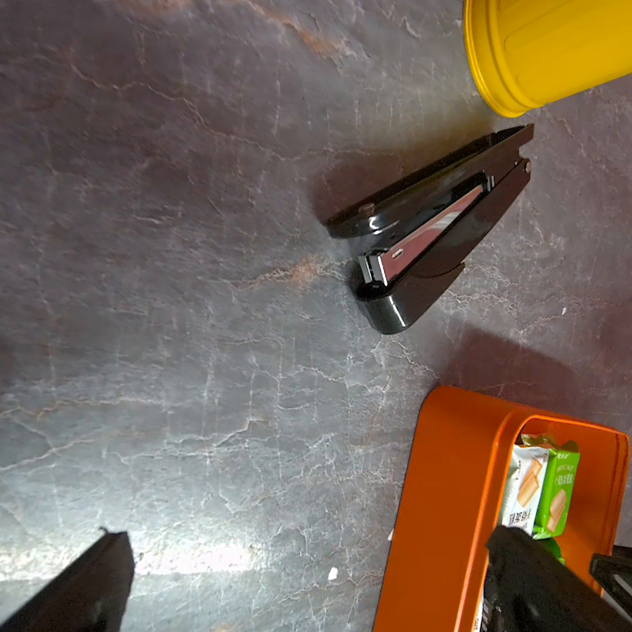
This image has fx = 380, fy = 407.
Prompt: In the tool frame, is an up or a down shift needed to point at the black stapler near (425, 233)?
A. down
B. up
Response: B

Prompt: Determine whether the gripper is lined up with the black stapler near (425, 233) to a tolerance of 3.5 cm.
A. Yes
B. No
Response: B

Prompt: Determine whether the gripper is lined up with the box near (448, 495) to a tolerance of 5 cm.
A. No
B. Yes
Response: A

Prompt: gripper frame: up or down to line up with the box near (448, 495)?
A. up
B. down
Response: B

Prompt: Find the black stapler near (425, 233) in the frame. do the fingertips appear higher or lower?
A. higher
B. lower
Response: B

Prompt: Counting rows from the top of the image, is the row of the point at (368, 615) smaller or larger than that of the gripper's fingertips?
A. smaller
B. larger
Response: B

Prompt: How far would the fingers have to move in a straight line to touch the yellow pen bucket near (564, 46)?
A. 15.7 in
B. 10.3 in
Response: B

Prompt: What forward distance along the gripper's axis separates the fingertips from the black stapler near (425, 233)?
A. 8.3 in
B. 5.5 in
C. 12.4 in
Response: B

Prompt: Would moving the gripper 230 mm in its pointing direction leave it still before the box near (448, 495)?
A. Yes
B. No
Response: B

